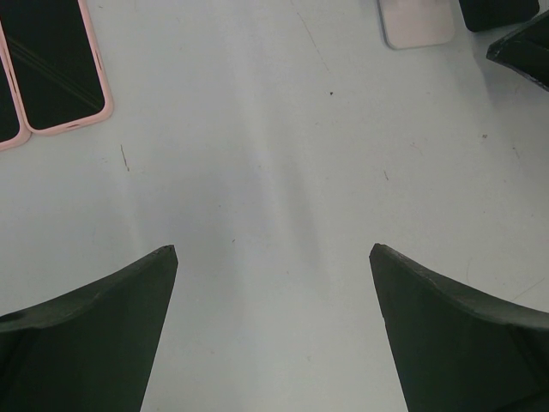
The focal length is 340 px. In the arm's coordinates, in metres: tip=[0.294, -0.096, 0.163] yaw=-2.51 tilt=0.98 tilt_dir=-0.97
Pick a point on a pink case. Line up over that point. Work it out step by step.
Pink case: pixel (104, 115)
Spot straight below the gripper: (270, 244)
Error right in the picture ≈ -0.145 m
Error up in the picture ≈ 0.115 m
Picture right, in the arm's axes = (cos(yaw), sin(yaw)) = (cos(-2.51), sin(-2.51)) = (-0.807, -0.590)
Picture up, in the arm's axes = (-sin(yaw), cos(yaw)) = (0.590, -0.807)
Move = error right × picture right + error up × picture up = -0.145 × (-0.807, -0.590) + 0.115 × (0.590, -0.807) = (0.185, -0.007) m
New position = tip + move = (0.294, -0.096) + (0.185, -0.007) = (0.479, -0.103) m
Distance to move = √(0.185² + (-0.007)²) = 0.185 m
Lined up before moving (within 0.02 m)? 0.185 ≥ 0.02, so no
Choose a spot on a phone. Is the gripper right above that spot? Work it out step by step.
Phone: pixel (54, 57)
Spot straight below the gripper: (270, 244)
Error right in the picture ≈ -0.189 m
Error up in the picture ≈ 0.165 m
Picture right, in the arm's axes = (cos(yaw), sin(yaw)) = (cos(-2.51), sin(-2.51)) = (-0.807, -0.590)
Picture up, in the arm's axes = (-sin(yaw), cos(yaw)) = (0.590, -0.807)
Move = error right × picture right + error up × picture up = -0.189 × (-0.807, -0.590) + 0.165 × (0.590, -0.807) = (0.250, -0.022) m
New position = tip + move = (0.294, -0.096) + (0.250, -0.022) = (0.544, -0.118) m
Distance to move = √(0.250² + (-0.022)²) = 0.251 m
Lined up (within 0.02 m)? 0.251 ≥ 0.02, so no
